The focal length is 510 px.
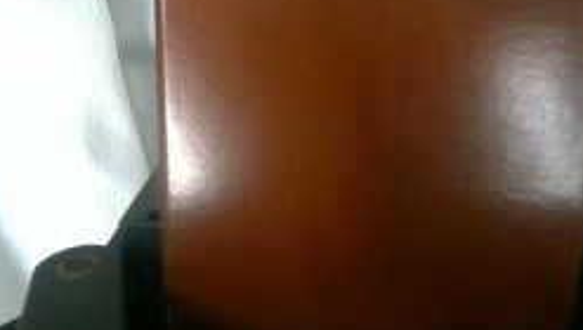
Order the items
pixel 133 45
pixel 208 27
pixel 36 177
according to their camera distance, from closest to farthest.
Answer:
pixel 208 27
pixel 36 177
pixel 133 45

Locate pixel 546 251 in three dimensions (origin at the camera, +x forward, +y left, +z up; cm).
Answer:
(7.0, -3.5, -1.2)

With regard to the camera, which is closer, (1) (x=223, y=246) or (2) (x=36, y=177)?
(1) (x=223, y=246)

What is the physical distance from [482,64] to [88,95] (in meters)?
0.103

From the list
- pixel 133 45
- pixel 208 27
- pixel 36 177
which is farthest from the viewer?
pixel 133 45

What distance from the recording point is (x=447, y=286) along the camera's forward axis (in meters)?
0.071

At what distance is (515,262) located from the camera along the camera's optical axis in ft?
0.231

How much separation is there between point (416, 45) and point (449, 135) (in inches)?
0.49

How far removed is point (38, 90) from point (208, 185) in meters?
0.083

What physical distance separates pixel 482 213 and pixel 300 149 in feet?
0.085

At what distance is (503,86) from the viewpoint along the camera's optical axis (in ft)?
0.218

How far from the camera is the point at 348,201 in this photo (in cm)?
6.9

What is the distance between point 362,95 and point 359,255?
0.071ft

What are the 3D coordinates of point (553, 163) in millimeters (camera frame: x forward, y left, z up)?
(68, -35, 0)

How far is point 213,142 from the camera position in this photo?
6.8 centimetres

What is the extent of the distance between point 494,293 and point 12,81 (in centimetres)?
12.0

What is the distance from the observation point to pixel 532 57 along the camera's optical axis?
66mm

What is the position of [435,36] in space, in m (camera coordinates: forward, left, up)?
(0.066, -0.019, 0.017)

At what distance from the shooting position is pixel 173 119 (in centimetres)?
6.8

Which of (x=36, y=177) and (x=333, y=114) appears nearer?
(x=333, y=114)

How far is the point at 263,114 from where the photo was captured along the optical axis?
2.67 inches

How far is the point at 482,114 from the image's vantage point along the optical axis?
0.220ft

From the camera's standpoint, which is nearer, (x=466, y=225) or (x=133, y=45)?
(x=466, y=225)
